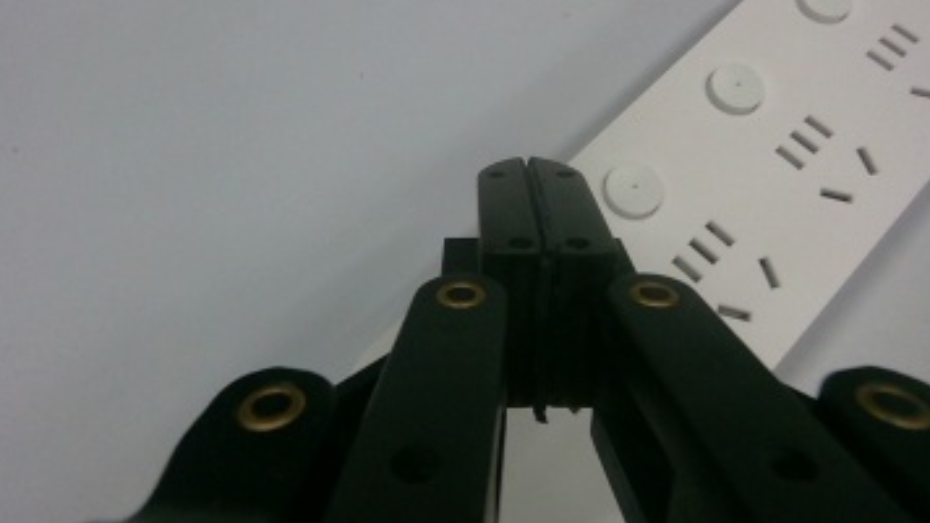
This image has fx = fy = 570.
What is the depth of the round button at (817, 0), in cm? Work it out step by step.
Physical size ≈ 1.5 cm
Endpoints: (798, 0), (850, 0)
Apparent size = 850 − 798 = 52 px
Distance from the camera = focal length × physical size ÷ apparent size = 570 × 1.5 ÷ 52 = 16.4 cm
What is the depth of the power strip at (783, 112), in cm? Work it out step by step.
Physical size ≈ 6.8 cm
Endpoints: (698, 42), (901, 210)
Apparent size = √((901 − 698)² + (210 − 42)²) = 264 px
Distance from the camera = focal length × physical size ÷ apparent size = 570 × 6.8 ÷ 264 = 14.7 cm
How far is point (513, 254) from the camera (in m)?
0.08
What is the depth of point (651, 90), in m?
0.16
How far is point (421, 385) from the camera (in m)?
0.06
